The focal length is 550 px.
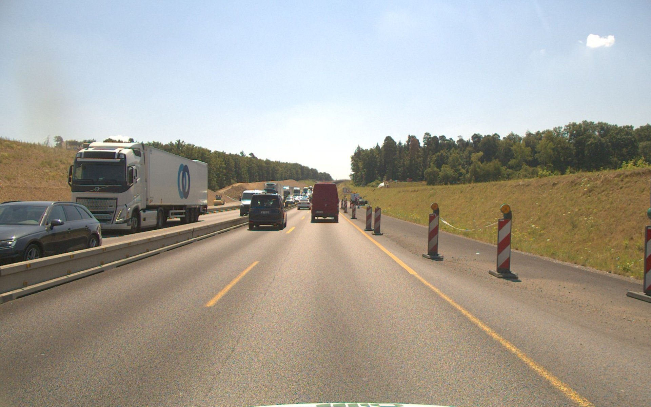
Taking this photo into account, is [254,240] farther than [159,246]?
Yes

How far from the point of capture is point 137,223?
82.1ft

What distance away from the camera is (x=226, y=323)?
6826 mm

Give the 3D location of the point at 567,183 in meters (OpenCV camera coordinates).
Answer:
(12.79, -0.85, 29.54)

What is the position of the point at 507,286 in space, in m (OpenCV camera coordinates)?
(3.24, 1.52, 10.08)

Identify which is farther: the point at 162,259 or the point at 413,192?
the point at 413,192

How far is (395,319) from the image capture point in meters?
7.17

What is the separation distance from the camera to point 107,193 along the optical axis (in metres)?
23.9

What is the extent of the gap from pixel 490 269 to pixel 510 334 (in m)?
6.25

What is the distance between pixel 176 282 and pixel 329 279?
2920 millimetres

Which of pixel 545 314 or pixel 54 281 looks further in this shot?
pixel 54 281

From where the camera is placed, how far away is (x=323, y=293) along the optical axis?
29.9 ft

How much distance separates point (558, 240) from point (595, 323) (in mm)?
16600

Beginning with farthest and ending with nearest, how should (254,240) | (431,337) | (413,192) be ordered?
(413,192), (254,240), (431,337)

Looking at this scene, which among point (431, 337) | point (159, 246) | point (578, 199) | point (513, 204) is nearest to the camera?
point (431, 337)

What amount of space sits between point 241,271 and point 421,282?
391 centimetres

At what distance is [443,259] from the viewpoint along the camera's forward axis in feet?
48.5

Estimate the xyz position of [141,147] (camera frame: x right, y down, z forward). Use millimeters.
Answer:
(-8963, -2380, 25990)

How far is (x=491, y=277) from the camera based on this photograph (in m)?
11.6

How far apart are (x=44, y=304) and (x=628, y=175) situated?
77.9 ft

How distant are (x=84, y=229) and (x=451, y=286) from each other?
846 centimetres

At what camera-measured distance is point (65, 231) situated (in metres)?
12.0

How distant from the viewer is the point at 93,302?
27.1 ft
